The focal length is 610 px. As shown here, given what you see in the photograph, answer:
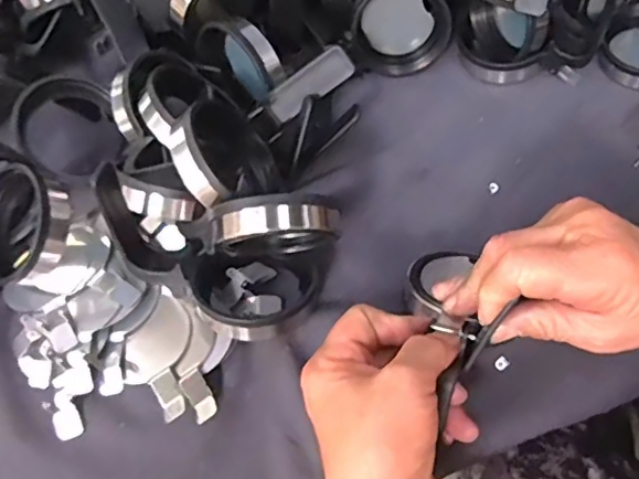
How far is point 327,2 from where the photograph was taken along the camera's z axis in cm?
45.1

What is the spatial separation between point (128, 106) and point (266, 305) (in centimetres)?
15.3

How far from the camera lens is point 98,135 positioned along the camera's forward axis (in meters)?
0.48

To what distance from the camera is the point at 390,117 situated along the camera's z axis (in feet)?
1.48

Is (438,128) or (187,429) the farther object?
(438,128)

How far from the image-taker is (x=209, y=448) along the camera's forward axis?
339 mm

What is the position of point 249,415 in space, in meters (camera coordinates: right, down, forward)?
(-0.038, 0.099, 0.344)

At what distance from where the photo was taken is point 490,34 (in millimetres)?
474

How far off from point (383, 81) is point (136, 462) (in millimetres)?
311

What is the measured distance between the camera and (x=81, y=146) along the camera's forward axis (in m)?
0.47

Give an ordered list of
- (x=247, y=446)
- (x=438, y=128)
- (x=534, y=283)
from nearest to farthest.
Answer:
(x=534, y=283) → (x=247, y=446) → (x=438, y=128)

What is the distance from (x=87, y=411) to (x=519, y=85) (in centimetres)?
36.6

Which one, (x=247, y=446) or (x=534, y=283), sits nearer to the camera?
(x=534, y=283)

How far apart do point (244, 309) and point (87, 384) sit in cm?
9.6

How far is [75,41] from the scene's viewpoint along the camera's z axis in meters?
0.52

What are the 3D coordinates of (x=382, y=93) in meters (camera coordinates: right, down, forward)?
(0.049, -0.107, 0.464)

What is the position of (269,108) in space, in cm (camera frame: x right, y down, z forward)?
(-3.0, -8.3, 41.3)

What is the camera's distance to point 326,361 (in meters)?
0.29

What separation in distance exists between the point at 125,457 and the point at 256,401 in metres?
0.08

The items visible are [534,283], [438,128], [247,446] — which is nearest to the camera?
[534,283]

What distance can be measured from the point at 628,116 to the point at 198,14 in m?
0.31

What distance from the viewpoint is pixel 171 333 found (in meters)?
0.39
